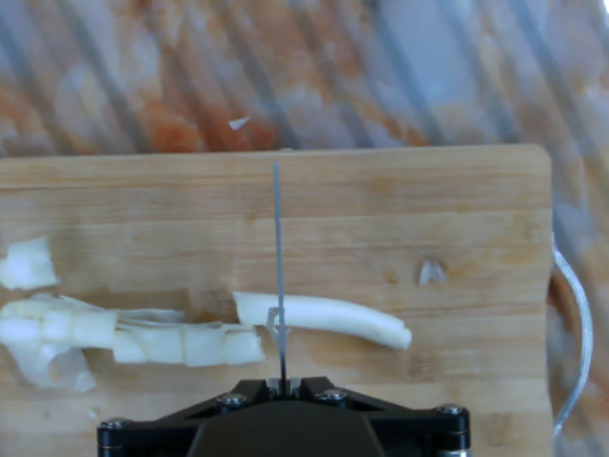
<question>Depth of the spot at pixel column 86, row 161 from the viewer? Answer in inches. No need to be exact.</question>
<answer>About 13 inches.</answer>
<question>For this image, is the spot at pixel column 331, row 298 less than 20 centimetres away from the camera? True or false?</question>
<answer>False.</answer>
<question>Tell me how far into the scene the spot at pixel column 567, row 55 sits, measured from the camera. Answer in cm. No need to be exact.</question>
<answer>It's 36 centimetres away.</answer>
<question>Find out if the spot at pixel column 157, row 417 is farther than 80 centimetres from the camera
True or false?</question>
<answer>False.</answer>
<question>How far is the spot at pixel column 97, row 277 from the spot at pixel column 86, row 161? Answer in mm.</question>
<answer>They're about 67 millimetres apart.</answer>
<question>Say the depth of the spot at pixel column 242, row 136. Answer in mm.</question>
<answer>The spot at pixel column 242, row 136 sits about 353 millimetres away.</answer>
